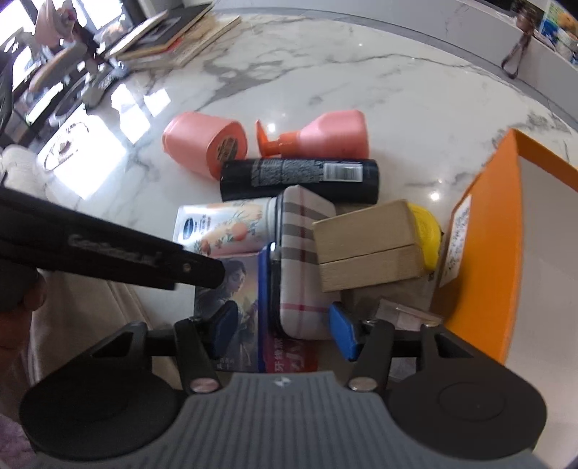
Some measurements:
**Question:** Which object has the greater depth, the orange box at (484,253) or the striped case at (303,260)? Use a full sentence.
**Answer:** Measured from the camera, the farther of the orange box at (484,253) and the striped case at (303,260) is the striped case.

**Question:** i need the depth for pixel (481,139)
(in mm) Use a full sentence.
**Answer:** The camera is separated from pixel (481,139) by 243 millimeters.

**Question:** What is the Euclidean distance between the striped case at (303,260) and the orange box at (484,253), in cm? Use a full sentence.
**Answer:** A straight line from the striped case at (303,260) to the orange box at (484,253) would be 11.0 centimeters long.

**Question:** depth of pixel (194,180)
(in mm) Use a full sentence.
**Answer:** In this image, the depth of pixel (194,180) is roughly 269 millimeters.

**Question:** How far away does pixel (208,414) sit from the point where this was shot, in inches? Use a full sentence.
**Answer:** From the viewpoint of this photo, pixel (208,414) is 1.8 inches away.

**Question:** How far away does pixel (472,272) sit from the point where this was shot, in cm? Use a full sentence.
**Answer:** The estimated depth of pixel (472,272) from the camera is 12.9 centimeters.

